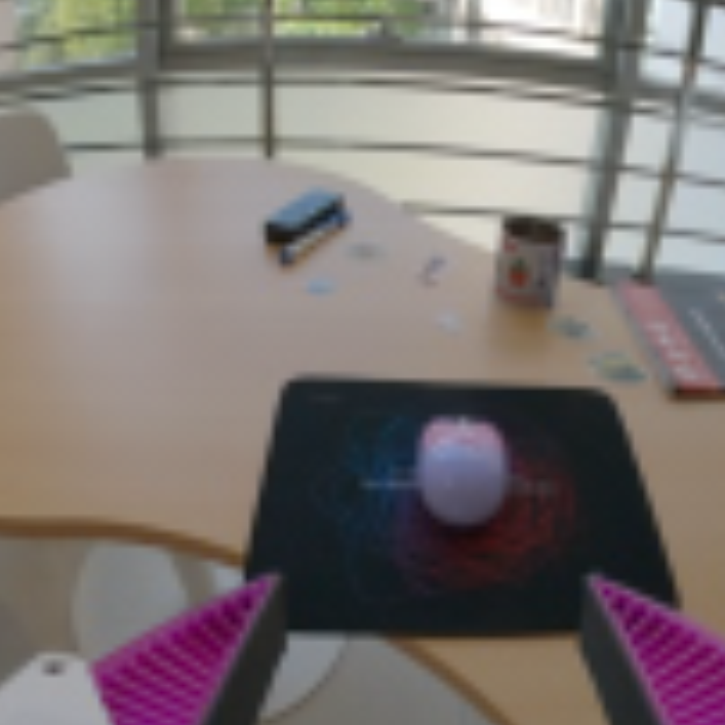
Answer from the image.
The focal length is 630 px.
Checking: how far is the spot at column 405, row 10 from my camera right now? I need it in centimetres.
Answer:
167.1 centimetres or so.
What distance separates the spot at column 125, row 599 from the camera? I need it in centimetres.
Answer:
It's about 117.9 centimetres away.
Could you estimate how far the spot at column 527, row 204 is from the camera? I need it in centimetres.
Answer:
200.6 centimetres or so.
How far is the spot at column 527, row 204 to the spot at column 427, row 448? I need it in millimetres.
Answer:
It's about 1745 millimetres.
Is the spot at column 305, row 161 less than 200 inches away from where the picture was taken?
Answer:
Yes.
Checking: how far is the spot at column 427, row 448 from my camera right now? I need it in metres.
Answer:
It's about 0.442 metres away.
